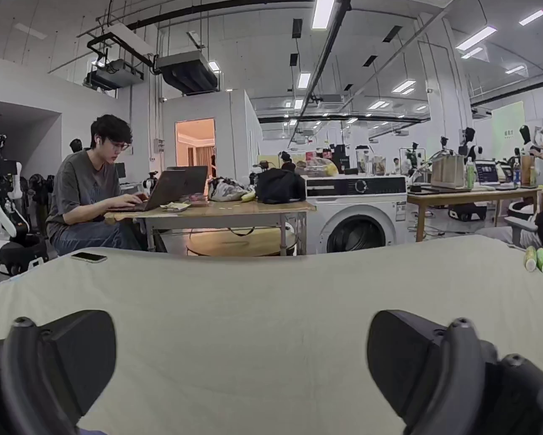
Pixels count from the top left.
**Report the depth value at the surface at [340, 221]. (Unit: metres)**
1.243 metres or so.

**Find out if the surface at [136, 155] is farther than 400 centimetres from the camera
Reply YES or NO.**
YES

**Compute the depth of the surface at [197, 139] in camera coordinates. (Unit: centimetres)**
Around 620.6 centimetres.

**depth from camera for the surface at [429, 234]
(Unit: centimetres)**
I'd say 285.8 centimetres.

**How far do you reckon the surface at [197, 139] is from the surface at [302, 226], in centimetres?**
About 586.1 centimetres, straight-line.

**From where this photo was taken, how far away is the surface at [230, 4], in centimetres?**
Roughly 274.8 centimetres from the viewpoint.

